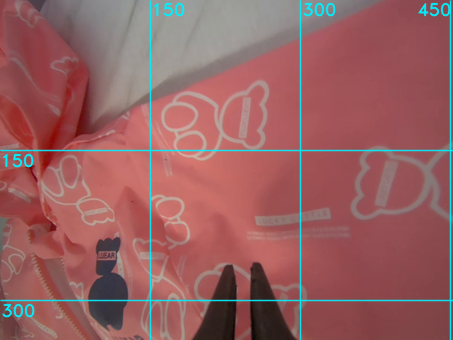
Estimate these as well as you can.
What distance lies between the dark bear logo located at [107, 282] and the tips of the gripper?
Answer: 5.1 in
